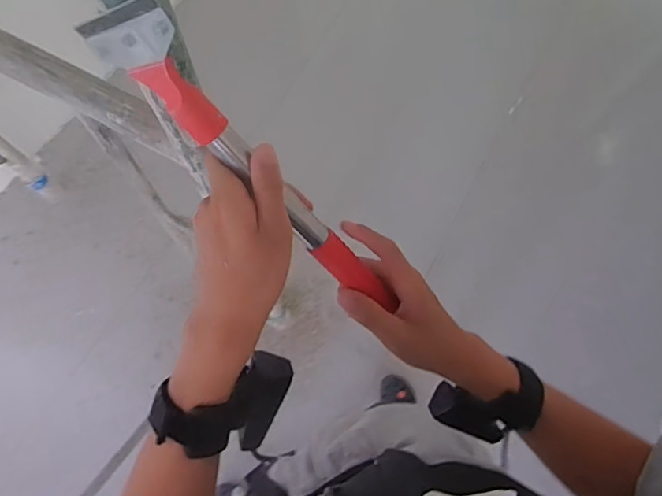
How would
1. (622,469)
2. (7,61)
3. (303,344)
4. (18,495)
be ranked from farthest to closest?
(18,495) → (303,344) → (7,61) → (622,469)

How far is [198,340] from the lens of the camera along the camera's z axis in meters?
0.334

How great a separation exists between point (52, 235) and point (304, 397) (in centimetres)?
108.6

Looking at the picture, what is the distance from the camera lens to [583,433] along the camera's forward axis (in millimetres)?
467

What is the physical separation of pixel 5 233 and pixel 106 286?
0.395 metres

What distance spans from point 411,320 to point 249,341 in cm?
14.4

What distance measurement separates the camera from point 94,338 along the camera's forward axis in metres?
1.865

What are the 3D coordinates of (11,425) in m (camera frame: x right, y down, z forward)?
(-1.272, 0.698, 2.000)

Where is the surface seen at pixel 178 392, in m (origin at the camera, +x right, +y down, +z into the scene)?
(-0.103, 0.096, 0.340)

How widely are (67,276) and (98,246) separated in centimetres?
15.4

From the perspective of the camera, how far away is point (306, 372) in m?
1.654

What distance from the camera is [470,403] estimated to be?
0.471 meters

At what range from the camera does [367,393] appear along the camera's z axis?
1645 millimetres

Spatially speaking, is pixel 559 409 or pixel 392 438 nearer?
pixel 559 409

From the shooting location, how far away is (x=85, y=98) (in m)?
0.477

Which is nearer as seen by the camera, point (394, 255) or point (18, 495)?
point (394, 255)

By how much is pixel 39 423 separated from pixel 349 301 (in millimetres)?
2145

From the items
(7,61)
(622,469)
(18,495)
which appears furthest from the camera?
(18,495)

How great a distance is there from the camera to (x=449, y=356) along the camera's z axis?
0.426 m

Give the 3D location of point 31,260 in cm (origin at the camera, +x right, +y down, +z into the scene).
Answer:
(-107.5, 4.3, 173.6)

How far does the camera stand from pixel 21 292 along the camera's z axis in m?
1.767

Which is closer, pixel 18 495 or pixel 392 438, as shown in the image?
pixel 392 438

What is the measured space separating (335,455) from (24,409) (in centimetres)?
196.8
